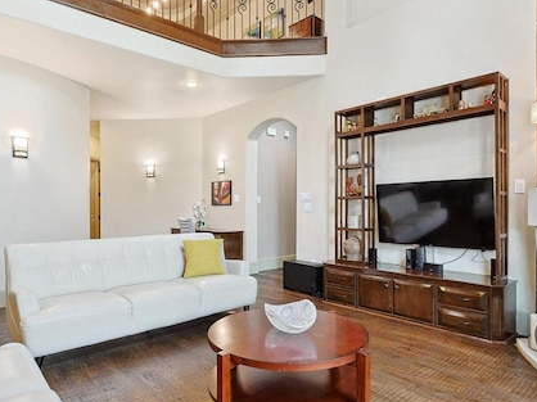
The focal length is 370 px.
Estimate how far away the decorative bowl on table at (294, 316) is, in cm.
216.2
